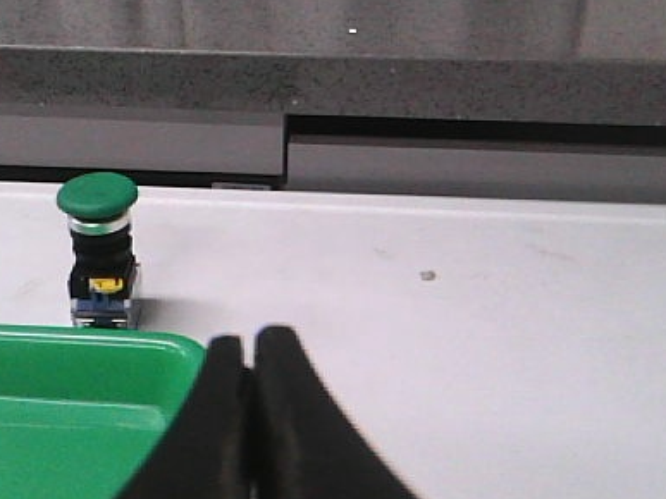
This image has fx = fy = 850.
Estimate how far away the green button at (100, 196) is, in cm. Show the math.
Real span ≈ 3.6 cm
Edges: (57, 196), (136, 196)
Apparent span = 136 - 57 = 79 px
Depth = focal length * real span / apparent span = 850 * 3.6 / 79 = 38.7 cm
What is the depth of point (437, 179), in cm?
55.0
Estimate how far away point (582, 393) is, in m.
0.39
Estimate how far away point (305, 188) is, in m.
0.56
